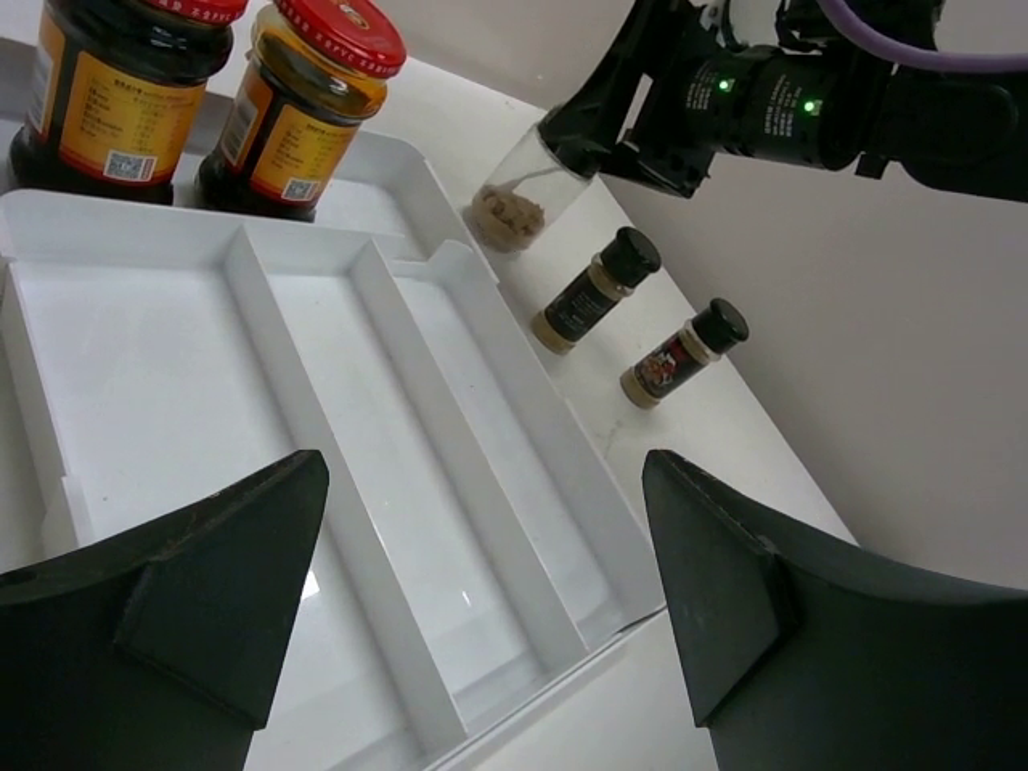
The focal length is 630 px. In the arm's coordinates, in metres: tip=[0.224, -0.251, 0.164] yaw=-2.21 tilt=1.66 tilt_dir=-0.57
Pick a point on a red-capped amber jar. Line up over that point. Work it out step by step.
Red-capped amber jar: at (326, 55)
Going straight down, the gripper lands at: (256, 669)
Gap right in the picture ≈ -0.078 m, ignoring height (the point only appears right of the landing spot because of the viewpoint)
Gap up in the picture ≈ 0.206 m
Picture right, in the arm's axes = (cos(yaw), sin(yaw)) = (cos(-2.21), sin(-2.21)) = (-0.597, -0.803)
Picture up, in the arm's axes = (-sin(yaw), cos(yaw)) = (0.803, -0.597)
Move = gap right × picture right + gap up × picture up = -0.078 × (-0.597, -0.803) + 0.206 × (0.803, -0.597) = (0.212, -0.060) m
Goal = tip + move = (0.224, -0.251) + (0.212, -0.060) = (0.436, -0.311) m
Distance to move = √(0.212² + (-0.060)²) = 0.220 m
Lined up to begin with (within 0.02 m)? 0.220 ≥ 0.02, so no
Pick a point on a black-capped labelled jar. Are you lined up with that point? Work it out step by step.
Black-capped labelled jar: at (718, 328)
Going straight down, the gripper lands at: (256, 669)
Gap right in the picture ≈ 0.241 m
Gap up in the picture ≈ 0.280 m
Picture right, in the arm's axes = (cos(yaw), sin(yaw)) = (cos(-2.21), sin(-2.21)) = (-0.597, -0.803)
Picture up, in the arm's axes = (-sin(yaw), cos(yaw)) = (0.803, -0.597)
Move = gap right × picture right + gap up × picture up = 0.241 × (-0.597, -0.803) + 0.280 × (0.803, -0.597) = (0.081, -0.361) m
Goal = tip + move = (0.224, -0.251) + (0.081, -0.361) = (0.305, -0.612) m
Distance to move = √(0.081² + (-0.361)²) = 0.370 m
Lined up (within 0.02 m)? 0.370 ≥ 0.02, so no
